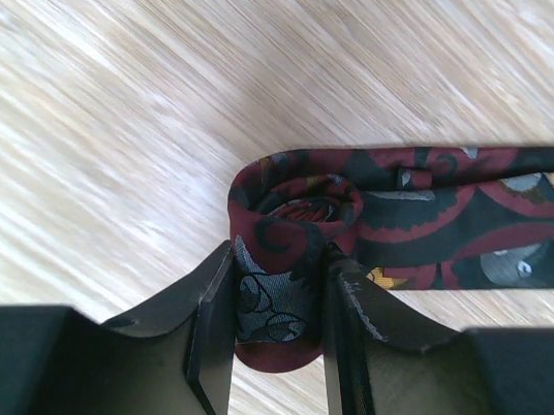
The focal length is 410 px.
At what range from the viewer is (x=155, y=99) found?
165 millimetres

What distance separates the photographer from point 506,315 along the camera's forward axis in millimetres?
194

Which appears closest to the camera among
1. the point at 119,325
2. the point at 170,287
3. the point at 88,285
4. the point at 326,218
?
the point at 119,325

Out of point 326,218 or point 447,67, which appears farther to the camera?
point 447,67

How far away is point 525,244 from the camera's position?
0.175m

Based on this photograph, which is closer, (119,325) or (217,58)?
(119,325)

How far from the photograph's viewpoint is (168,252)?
18.3 cm

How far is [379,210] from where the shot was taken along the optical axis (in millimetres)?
172

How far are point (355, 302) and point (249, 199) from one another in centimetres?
6.3

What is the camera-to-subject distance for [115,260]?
0.185m

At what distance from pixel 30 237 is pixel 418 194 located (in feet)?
0.561

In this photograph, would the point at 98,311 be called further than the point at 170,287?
Yes

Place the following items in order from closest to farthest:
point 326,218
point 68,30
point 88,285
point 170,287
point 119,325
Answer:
1. point 119,325
2. point 170,287
3. point 326,218
4. point 68,30
5. point 88,285

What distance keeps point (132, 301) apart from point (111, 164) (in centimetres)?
6.5

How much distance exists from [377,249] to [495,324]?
0.077 m

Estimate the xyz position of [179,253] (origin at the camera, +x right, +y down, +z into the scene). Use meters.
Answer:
(-0.044, 0.021, 0.184)

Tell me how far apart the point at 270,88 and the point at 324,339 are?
0.098 metres

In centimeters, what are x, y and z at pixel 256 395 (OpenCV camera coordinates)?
(-1.0, 9.5, 20.4)

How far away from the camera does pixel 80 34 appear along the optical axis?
6.21 inches

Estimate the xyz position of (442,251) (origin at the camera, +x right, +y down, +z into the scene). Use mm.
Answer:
(73, 19, 177)

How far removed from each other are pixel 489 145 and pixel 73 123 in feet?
0.574

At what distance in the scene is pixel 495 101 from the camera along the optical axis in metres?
0.165

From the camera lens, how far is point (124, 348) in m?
0.046
